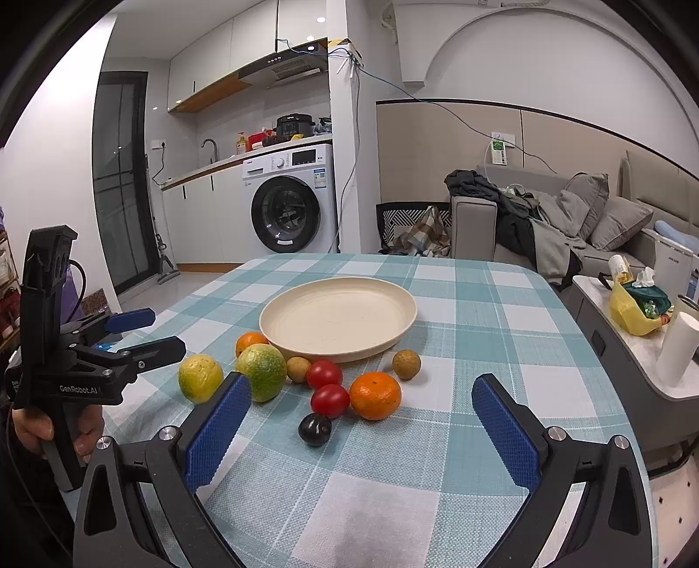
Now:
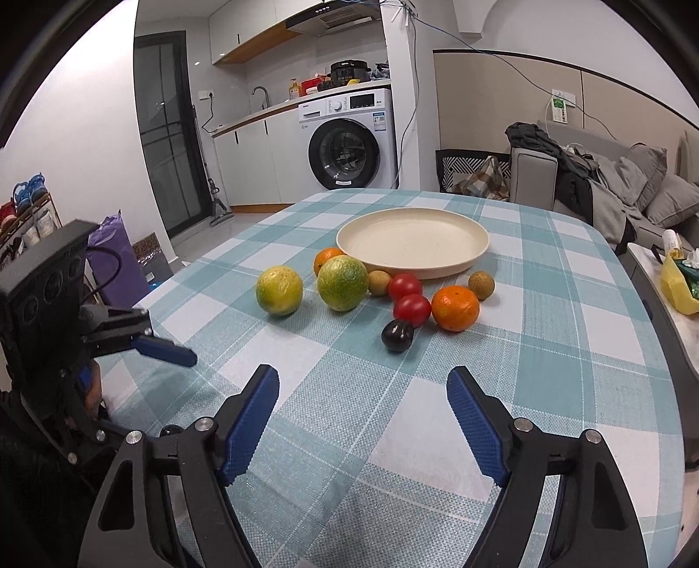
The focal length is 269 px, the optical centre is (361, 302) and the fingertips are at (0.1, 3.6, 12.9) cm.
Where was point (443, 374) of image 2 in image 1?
[363, 467]
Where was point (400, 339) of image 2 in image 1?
[316, 435]
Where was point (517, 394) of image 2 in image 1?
[445, 481]
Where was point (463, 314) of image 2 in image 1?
[381, 404]
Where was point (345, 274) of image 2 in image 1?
[259, 366]
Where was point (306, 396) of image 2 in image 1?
[229, 491]
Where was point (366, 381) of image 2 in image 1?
[285, 477]
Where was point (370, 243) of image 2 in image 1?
[292, 323]
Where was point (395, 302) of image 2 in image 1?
[314, 392]
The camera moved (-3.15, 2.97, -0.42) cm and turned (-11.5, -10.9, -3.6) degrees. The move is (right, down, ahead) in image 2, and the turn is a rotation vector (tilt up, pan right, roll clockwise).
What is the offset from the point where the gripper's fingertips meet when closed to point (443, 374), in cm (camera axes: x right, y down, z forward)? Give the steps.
Match in image 1: (363, 467)
Lens distortion: too large to triangulate
Depth by eye: about 18.4 cm
Right of the camera: about 6.0 cm
Down from the camera: about 5.3 cm
Offset = (right, down, depth) - fingertips = (6.0, 5.3, 18.4) - (0.1, 3.6, 12.9) = (5.9, 1.7, 5.5) cm
Between the fingers? no
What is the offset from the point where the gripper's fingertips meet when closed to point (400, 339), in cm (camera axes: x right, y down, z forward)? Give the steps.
Match in image 1: (316, 435)
Lens distortion: too large to triangulate
Depth by eye: about 19.8 cm
Right of the camera = (x - centre x) * depth / focal length = (400 - 361) * 19.8 / 269 = 2.9 cm
Down from the camera = (y - centre y) * depth / focal length = (339 - 302) * 19.8 / 269 = 2.7 cm
Offset = (right, down, depth) - fingertips = (2.9, 2.7, 19.8) - (0.1, 3.6, 12.9) = (2.8, -0.9, 6.9) cm
Between the fingers? no
